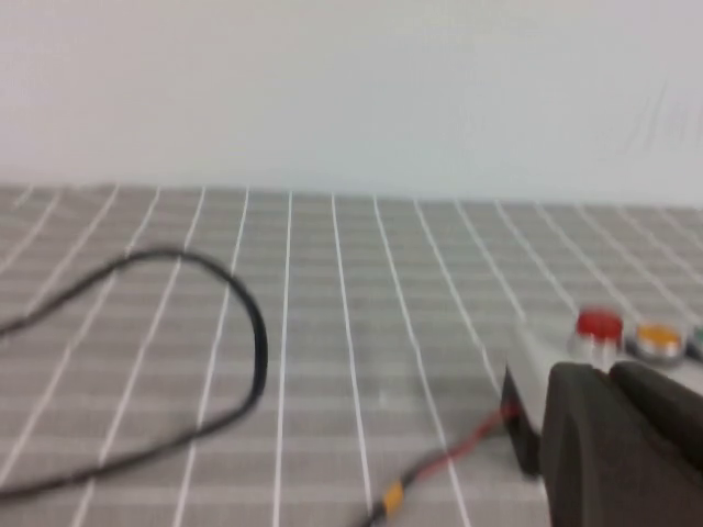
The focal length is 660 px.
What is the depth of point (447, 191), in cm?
78.3
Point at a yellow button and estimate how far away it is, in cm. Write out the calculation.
Location: (660, 335)
Endpoints: (637, 335), (679, 335)
Apparent size = 679 − 637 = 42 px
Real size ≈ 2.2 cm
Depth = focal length × real size / apparent size = 660 × 2.2 / 42 = 34.6 cm
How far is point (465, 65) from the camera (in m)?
0.71
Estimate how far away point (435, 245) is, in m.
0.66
